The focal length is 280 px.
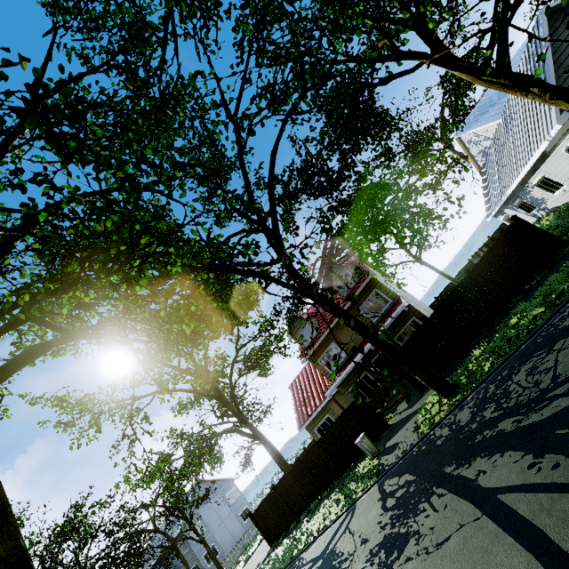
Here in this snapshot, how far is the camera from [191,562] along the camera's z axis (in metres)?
33.8

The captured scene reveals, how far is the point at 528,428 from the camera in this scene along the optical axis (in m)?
5.24

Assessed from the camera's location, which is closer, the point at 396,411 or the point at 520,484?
the point at 520,484

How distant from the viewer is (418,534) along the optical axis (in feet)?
18.7

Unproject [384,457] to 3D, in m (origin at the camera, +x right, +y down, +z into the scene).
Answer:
(4.03, 6.97, 11.47)

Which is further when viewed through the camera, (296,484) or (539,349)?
(296,484)

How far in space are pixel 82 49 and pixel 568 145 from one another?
1943 cm

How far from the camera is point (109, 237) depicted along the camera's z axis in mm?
6293

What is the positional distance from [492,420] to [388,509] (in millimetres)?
3745

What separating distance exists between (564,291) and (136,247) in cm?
1196

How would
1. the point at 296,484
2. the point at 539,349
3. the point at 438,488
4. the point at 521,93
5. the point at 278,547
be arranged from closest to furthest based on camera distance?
1. the point at 438,488
2. the point at 539,349
3. the point at 521,93
4. the point at 278,547
5. the point at 296,484

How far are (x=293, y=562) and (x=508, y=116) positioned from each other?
25.5m

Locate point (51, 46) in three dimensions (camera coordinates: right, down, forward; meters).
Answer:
(-7.52, -7.67, 9.17)

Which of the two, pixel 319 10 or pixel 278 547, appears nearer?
pixel 319 10

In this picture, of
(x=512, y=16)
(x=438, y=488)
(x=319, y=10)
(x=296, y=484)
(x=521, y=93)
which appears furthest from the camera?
(x=296, y=484)

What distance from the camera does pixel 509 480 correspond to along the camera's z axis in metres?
4.66

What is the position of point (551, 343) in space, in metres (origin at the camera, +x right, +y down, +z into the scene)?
(6.48, 1.43, 6.90)

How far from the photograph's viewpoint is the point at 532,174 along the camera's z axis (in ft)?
53.8

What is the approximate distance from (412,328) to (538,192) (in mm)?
11532

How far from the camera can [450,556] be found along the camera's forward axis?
14.8 feet

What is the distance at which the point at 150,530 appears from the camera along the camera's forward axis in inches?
1089

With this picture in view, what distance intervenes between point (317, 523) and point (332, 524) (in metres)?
1.34

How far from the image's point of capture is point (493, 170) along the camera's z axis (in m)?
22.3
